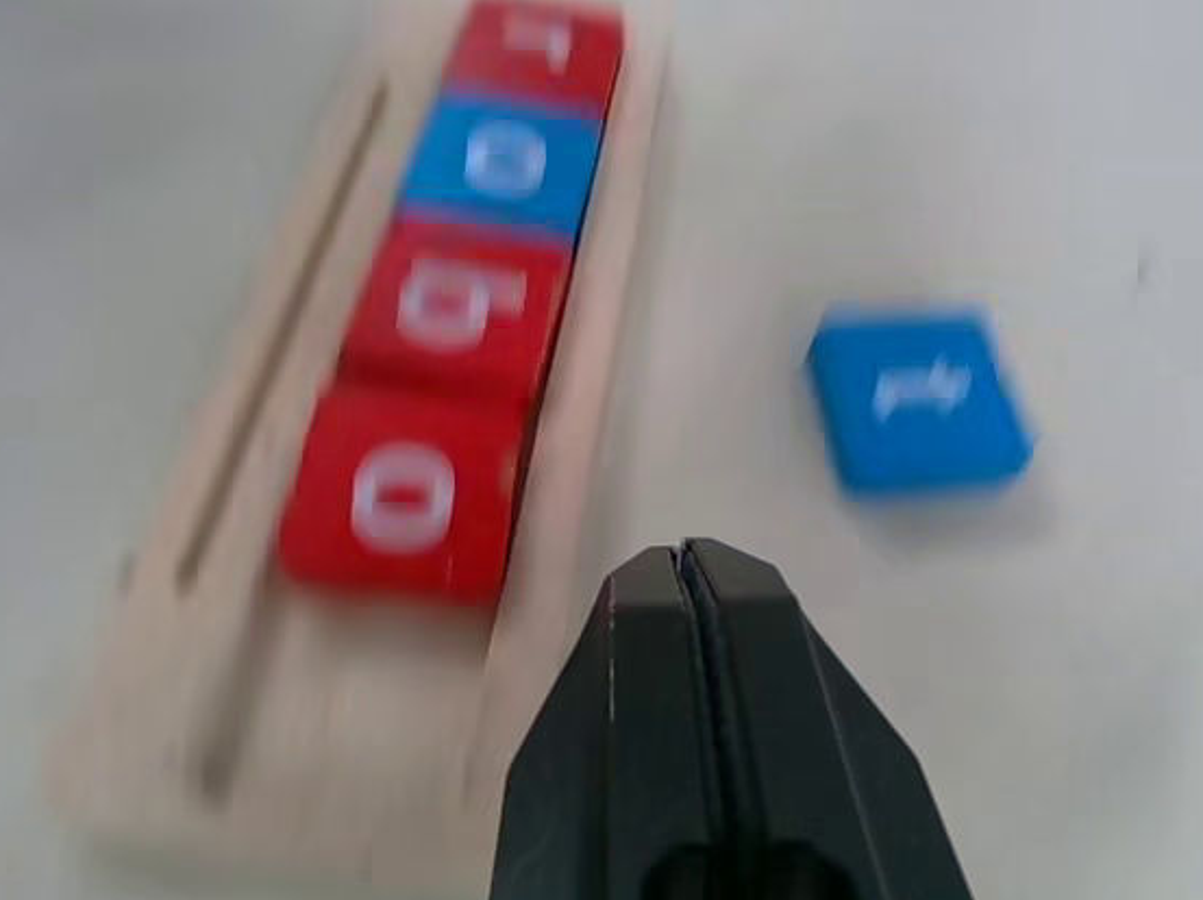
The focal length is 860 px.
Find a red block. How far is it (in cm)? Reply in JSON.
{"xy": [401, 507], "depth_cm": 13.0}
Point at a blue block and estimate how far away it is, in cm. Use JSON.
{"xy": [919, 405], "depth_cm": 15.9}
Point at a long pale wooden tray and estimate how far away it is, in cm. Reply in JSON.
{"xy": [270, 720], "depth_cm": 13.3}
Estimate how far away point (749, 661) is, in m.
0.069
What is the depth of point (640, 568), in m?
0.088
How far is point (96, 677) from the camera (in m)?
0.134
